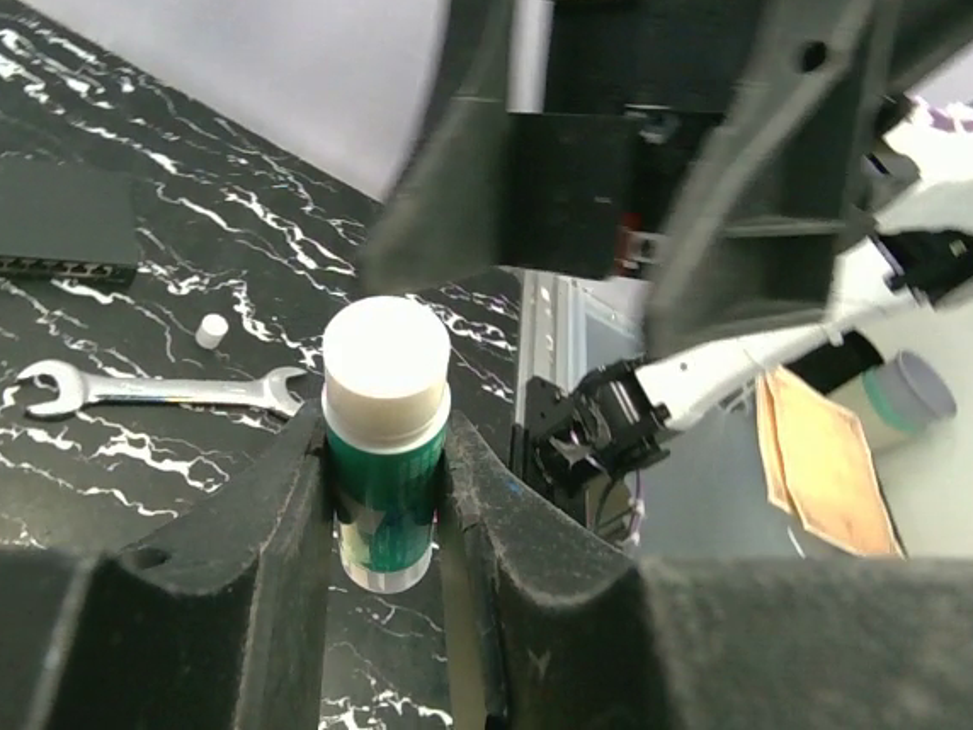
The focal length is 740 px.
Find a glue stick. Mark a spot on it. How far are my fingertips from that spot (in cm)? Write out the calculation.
Where the fingertips would meet: at (384, 416), depth: about 14.9 cm
Glue stick: at (386, 339), depth: about 10.2 cm
Ahead = object depth - fingertip depth = 10.2 - 14.9 = -4.7 cm
Right of the fingertips: about 0.1 cm
Down from the fingertips: about -1.6 cm
Straight-line distance = sqrt(ahead^2 + right^2 + down^2) = sqrt((-4.7)^2 + 0.1^2 + (-1.6)^2) = 5.0 cm
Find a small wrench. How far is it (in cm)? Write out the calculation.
Location: (87, 388)
Opposite edges: (56, 388), (288, 389)
Size in pixels = sqrt((288 - 56)^2 + (389 - 388)^2) = 232 px
Actual size: about 17.3 cm
Depth = focal length * actual size / size in pixels = 740 * 17.3 / 232 = 55.2 cm
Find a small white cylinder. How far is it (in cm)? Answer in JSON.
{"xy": [211, 330], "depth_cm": 58.6}
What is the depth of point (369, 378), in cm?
9.9
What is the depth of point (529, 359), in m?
0.80
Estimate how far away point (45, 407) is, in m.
0.49
